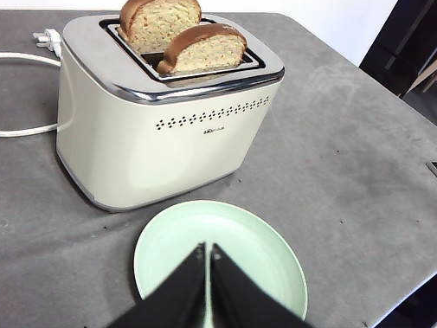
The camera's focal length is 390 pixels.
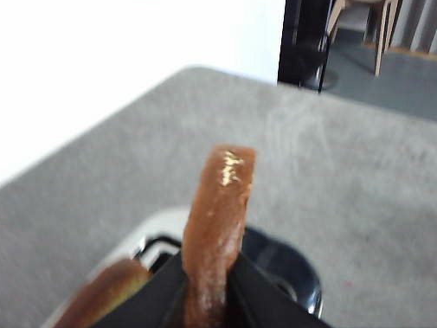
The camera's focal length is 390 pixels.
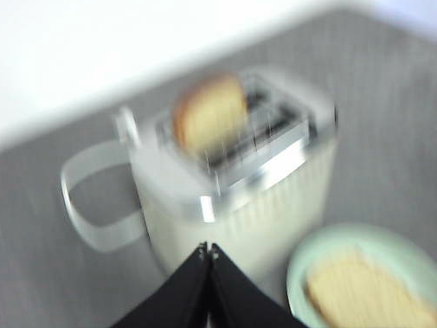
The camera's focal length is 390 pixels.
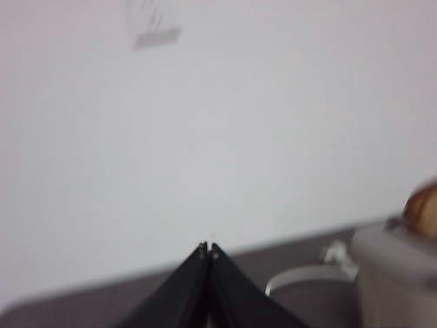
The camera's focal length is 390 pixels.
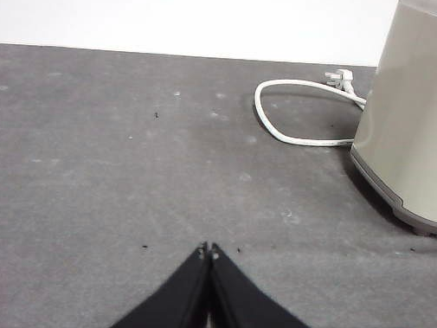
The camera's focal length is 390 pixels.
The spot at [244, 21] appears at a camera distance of 740 mm.
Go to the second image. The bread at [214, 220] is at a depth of 107 mm.
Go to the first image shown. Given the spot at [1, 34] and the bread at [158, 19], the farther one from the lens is the spot at [1, 34].
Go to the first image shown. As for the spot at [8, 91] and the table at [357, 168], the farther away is the table at [357, 168].
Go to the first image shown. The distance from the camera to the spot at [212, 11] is 1067 mm.
